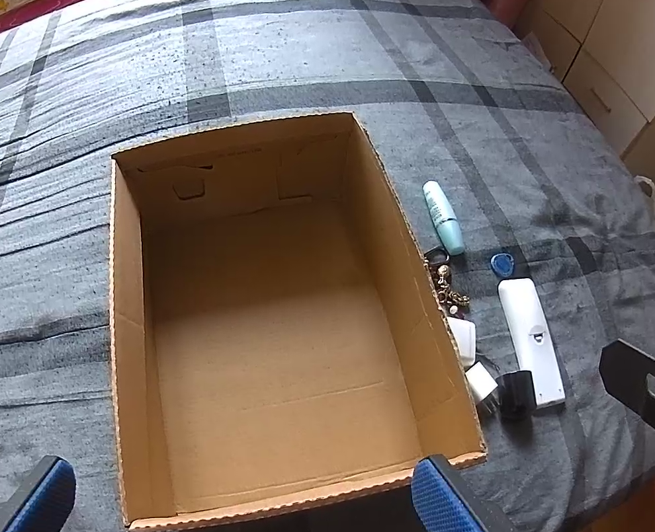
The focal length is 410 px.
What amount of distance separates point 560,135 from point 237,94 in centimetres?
50.6

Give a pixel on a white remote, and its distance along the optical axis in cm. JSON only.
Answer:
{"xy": [529, 342], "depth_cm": 37.3}

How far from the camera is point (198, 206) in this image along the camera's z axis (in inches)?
15.36

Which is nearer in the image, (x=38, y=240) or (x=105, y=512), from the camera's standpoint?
(x=105, y=512)

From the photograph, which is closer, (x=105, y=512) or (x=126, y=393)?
(x=126, y=393)

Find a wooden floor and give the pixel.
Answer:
(643, 501)

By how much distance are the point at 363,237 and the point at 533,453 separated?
0.266 meters

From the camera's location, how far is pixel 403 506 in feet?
0.964

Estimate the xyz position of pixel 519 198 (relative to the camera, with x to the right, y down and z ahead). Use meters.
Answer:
(0.248, -0.094, 0.480)

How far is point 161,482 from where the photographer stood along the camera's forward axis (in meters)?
0.252

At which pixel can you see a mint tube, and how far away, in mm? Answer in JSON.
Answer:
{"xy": [443, 217], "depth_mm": 430}

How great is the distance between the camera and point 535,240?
45.0 centimetres

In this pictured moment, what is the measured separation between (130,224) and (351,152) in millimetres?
209

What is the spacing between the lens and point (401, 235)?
0.307 m

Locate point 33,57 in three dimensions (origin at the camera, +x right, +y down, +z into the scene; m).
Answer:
(-0.532, -0.452, 0.575)

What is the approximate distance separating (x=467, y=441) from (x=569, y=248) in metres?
0.336

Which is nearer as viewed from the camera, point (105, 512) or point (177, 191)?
point (105, 512)

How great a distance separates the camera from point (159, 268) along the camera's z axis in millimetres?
377

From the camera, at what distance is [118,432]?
0.199m

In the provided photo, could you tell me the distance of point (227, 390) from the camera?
1.068 ft
